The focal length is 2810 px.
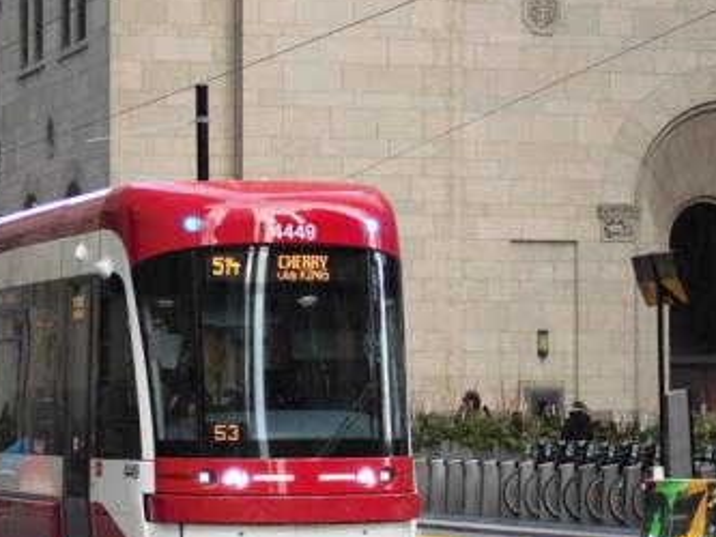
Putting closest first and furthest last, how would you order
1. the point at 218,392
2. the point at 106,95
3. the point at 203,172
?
the point at 218,392, the point at 203,172, the point at 106,95

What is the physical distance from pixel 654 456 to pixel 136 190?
16562 mm

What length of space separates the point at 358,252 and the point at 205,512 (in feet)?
8.34

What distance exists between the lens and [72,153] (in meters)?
60.7

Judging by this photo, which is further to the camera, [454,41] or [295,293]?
[454,41]

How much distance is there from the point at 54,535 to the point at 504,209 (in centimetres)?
3542

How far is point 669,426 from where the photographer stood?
3301cm

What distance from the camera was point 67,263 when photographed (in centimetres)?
2397

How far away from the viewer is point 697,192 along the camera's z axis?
61.3 m

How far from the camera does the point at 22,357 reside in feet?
82.9

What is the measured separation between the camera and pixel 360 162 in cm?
5737

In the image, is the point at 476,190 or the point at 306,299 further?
the point at 476,190

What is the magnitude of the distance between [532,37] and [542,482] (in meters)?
21.0

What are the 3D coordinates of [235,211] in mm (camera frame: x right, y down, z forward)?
(-973, -453, 22338)

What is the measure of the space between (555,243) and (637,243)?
1849 millimetres

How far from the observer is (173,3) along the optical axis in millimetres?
57337

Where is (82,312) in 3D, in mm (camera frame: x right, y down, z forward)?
(-2307, 370, 23501)

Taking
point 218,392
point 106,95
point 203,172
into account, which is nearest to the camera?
point 218,392

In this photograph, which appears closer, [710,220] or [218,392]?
[218,392]

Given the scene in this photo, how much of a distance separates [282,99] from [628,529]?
22336mm

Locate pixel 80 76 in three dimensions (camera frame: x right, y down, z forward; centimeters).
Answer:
(-593, -412, 5988)

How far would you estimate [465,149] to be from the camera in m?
58.5

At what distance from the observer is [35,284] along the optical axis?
2495 centimetres
